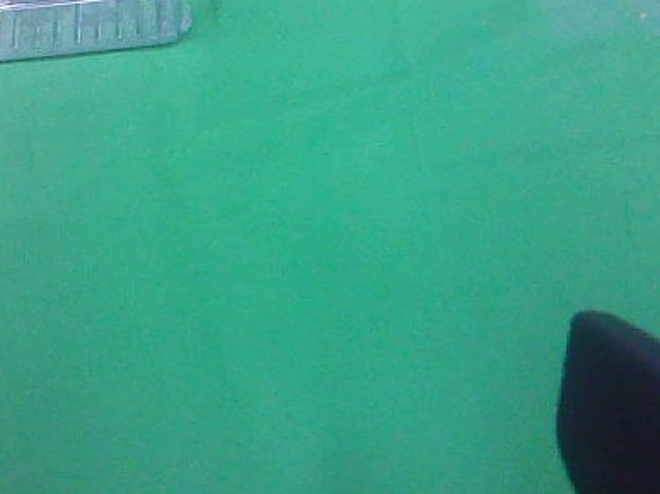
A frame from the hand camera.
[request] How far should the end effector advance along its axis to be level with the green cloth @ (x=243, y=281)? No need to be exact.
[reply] 22cm
